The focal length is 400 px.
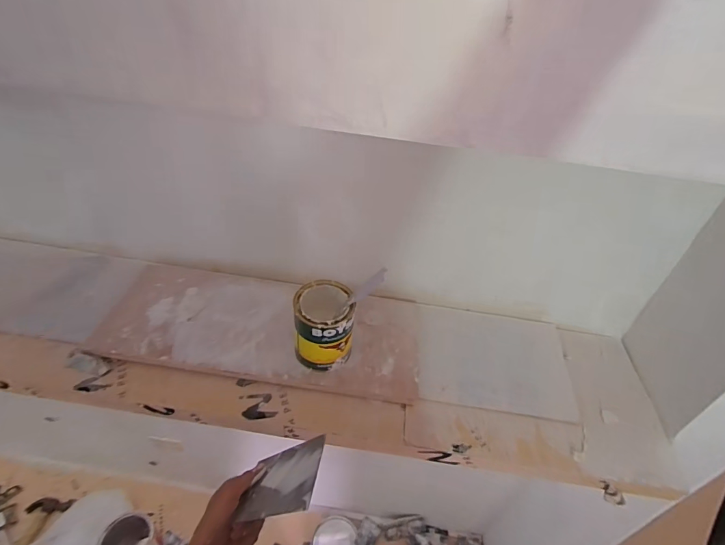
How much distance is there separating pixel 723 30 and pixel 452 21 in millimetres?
218

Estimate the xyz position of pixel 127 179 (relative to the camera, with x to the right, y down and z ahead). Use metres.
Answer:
(-0.534, -0.212, 0.901)

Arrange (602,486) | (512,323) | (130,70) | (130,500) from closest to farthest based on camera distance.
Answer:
(130,70), (602,486), (512,323), (130,500)

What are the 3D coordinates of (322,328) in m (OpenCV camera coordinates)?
(-0.065, 0.091, 0.641)

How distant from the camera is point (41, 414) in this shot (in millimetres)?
1406

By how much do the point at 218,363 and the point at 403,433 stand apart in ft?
1.15

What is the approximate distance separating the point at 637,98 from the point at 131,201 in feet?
3.19

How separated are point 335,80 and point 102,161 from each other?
72.8 centimetres

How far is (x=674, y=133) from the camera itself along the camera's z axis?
37.7cm

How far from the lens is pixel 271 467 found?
0.52m

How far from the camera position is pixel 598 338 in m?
0.87

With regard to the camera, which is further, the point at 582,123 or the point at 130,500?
the point at 130,500

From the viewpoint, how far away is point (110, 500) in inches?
59.46

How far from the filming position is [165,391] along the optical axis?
703 mm

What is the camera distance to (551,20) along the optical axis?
0.34 m

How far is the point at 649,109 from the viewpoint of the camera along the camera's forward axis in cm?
37.4

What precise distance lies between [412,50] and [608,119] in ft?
0.67

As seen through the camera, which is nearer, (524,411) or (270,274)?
(524,411)

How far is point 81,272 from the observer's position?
0.90m

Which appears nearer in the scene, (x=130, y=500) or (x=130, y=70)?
(x=130, y=70)

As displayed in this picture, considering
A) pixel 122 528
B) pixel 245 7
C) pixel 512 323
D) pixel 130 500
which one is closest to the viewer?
pixel 245 7

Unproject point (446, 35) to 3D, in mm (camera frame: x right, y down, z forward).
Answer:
(78, -218, 366)

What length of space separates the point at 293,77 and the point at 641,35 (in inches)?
12.48
